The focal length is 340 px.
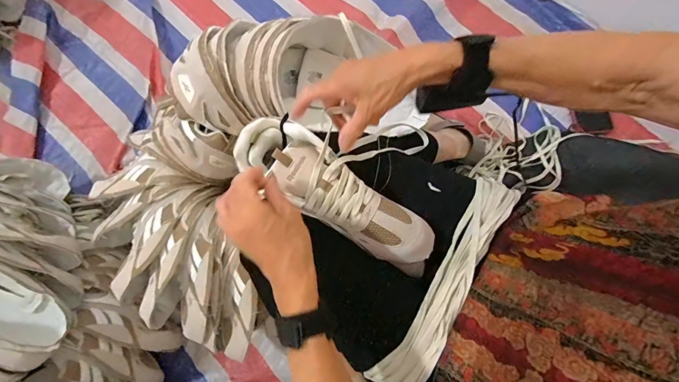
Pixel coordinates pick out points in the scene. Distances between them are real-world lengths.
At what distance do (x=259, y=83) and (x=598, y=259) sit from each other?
0.410 m

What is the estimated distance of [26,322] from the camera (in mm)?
559

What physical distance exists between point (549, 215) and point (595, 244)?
0.433ft

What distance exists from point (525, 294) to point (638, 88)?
0.659 feet

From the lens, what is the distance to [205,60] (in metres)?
0.452

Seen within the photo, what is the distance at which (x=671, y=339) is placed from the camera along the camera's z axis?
0.652ft

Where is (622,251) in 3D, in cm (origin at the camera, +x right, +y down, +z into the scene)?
(21.1, 4.5, 25.8)

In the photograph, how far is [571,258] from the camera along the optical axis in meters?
0.291

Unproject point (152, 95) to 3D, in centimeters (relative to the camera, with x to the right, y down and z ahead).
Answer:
(-45.9, -23.4, 82.9)

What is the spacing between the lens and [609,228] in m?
0.275

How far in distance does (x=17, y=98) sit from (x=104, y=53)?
0.757 ft

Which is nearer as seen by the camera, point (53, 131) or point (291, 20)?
point (291, 20)

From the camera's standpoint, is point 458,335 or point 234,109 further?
point 234,109

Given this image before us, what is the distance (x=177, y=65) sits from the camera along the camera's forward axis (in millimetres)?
467

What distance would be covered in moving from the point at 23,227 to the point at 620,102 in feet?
2.727

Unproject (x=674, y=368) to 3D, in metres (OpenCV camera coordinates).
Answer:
(0.187, 0.099, 0.193)

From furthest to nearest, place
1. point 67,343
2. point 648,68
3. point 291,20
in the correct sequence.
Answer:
point 67,343, point 291,20, point 648,68

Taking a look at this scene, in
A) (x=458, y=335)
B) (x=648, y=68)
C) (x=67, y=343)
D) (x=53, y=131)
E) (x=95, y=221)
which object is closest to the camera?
(x=648, y=68)

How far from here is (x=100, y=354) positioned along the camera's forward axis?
60.4 centimetres

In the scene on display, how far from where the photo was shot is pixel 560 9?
2.641 feet

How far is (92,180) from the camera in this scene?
0.802 metres

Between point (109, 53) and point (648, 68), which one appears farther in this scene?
point (109, 53)

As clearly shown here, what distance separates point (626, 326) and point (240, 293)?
488 millimetres
